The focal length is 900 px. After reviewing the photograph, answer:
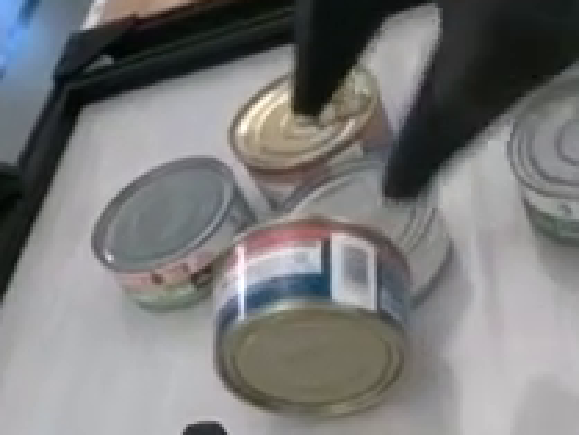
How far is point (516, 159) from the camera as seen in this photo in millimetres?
417

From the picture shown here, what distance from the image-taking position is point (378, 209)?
439mm

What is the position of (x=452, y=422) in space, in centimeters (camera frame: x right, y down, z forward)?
(7.0, 8.8, 37.2)

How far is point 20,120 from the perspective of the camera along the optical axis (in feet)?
9.197

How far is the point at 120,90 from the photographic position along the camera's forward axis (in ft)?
2.289

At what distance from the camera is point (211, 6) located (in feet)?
2.340

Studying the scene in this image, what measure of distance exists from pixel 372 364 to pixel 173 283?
0.524 feet

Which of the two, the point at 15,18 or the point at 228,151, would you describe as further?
the point at 15,18

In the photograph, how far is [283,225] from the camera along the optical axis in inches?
13.59

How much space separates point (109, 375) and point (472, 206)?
0.695ft

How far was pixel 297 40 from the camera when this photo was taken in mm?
316

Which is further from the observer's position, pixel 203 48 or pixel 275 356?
pixel 203 48

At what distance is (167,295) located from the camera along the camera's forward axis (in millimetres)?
487

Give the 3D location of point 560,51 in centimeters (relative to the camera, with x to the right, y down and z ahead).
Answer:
(6.8, -4.1, 22.6)

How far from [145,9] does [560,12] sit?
0.611m

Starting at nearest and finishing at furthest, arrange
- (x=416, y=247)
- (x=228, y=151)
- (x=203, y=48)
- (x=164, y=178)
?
(x=416, y=247)
(x=164, y=178)
(x=228, y=151)
(x=203, y=48)

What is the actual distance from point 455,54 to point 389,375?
0.164 meters

